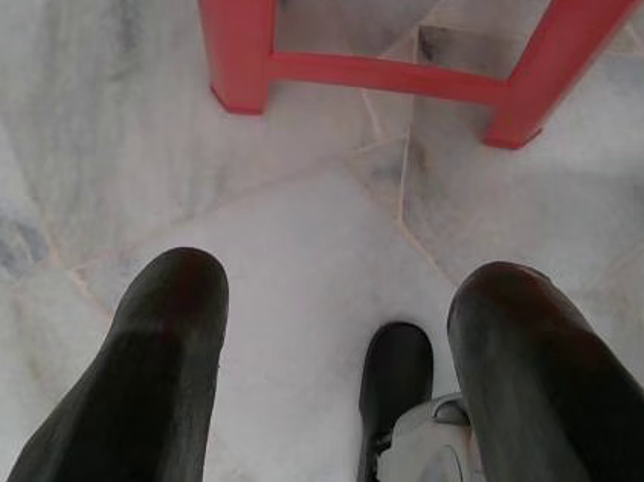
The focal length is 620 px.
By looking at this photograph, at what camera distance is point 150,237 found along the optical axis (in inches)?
25.06

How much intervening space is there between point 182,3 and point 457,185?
0.34 meters

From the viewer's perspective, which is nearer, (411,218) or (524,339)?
(524,339)

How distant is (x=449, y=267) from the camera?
64.3 centimetres

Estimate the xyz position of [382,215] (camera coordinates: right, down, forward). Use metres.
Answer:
(0.061, -0.025, 0.644)

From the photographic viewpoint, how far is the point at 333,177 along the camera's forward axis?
2.113 feet

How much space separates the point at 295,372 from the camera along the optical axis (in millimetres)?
631

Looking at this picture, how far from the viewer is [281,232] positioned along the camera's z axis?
25.18 inches

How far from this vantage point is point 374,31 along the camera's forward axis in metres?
0.65

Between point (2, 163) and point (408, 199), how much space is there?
424 millimetres

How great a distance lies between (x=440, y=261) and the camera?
64.3 cm

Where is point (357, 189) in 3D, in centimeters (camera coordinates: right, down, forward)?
(3.6, -5.2, 64.4)

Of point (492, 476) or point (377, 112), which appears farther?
point (377, 112)

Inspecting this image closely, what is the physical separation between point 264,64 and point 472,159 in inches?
9.81

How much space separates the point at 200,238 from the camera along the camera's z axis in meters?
0.64

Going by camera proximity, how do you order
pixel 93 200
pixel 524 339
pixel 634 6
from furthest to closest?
pixel 93 200 > pixel 634 6 > pixel 524 339

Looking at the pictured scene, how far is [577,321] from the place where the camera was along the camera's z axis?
0.284 feet

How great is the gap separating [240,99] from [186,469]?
0.56 m

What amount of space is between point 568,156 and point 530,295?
612 millimetres

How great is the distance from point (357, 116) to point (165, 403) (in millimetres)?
602

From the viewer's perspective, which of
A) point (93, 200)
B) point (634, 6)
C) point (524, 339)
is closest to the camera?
point (524, 339)

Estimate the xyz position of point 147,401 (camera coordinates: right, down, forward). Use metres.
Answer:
(-0.019, 0.017, 0.065)

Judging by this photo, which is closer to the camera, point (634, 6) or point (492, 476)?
point (492, 476)
